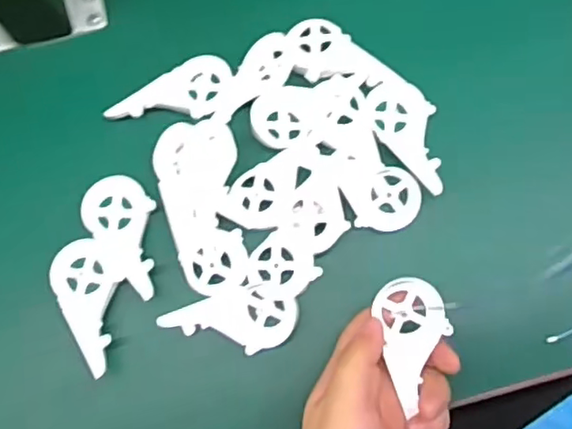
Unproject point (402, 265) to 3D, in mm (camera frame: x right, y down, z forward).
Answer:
(84, 37, 427)

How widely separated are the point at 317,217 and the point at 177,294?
0.367 ft

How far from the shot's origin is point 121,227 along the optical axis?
0.45 meters

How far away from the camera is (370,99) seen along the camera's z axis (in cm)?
46.2

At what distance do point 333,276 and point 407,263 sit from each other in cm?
5.4

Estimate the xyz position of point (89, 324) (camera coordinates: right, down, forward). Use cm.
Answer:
(-13.3, 7.5, 41.4)

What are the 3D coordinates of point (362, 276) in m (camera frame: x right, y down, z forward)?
(0.055, 0.044, 0.427)

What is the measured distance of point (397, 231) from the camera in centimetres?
42.9

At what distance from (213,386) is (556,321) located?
0.24m

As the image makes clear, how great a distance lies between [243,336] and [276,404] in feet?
0.17

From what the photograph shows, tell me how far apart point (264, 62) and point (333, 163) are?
98mm

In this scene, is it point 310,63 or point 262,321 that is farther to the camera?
point 310,63

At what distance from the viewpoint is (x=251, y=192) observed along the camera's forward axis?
1.431ft

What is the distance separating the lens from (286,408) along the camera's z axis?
1.325 ft

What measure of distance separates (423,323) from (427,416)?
5.8cm

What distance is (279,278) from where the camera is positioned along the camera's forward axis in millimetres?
420

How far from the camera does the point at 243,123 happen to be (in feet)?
1.49

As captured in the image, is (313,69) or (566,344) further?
(313,69)

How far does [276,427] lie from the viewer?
1.320 ft

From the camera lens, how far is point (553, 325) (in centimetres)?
41.4

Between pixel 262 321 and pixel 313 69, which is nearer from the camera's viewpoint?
pixel 262 321
